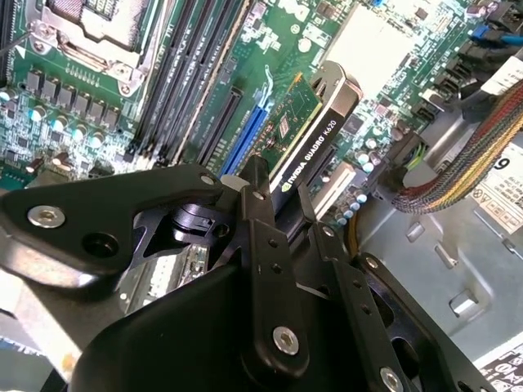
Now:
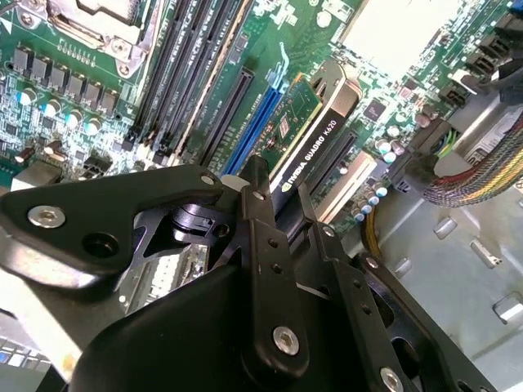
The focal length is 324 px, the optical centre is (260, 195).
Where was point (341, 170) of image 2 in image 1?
[323, 179]
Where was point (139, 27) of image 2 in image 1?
[139, 53]
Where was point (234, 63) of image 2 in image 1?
[225, 83]
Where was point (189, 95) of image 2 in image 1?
[185, 111]
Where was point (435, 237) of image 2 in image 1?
[406, 240]
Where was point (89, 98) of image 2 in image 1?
[93, 114]
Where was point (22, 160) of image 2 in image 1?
[32, 170]
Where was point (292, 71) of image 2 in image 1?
[277, 90]
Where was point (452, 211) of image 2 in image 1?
[421, 217]
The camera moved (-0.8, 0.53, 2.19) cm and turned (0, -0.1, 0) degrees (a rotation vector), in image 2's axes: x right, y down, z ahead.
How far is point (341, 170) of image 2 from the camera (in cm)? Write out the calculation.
Match in image 1: (323, 179)
Lens distortion: small
Corrected for the turn = (323, 179) rotated by (0, 0.1, 0) degrees = (324, 179)
Disparity in x = 324 − 341 = -17 px
Pixels from centre = 324 − 260 = 64 px
Depth = (focal length × move right − pixels from centre × move ahead) / disparity = (324 × (-0.8) − 64 × 2.19) / (-17) = (-259.2 − 140.16) / (-17) = -399.36 / (-17) = 23.5 cm
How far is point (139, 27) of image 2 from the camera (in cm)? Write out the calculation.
Match in image 1: (139, 53)
Lens distortion: small
Corrected for the turn = (139, 53) rotated by (0, 0.1, 0) degrees = (140, 53)
Disparity in y = 53 − 27 = 26 px
Pixels from centre = 53 − 195 = -142 px
Depth = (focal length × move down − pixels from centre × move ahead) / disparity = (324 × 0.53 − (-142) × 2.19) / 26 = (171.72 − (-310.98)) / 26 = 482.7 / 26 = 18.6 cm
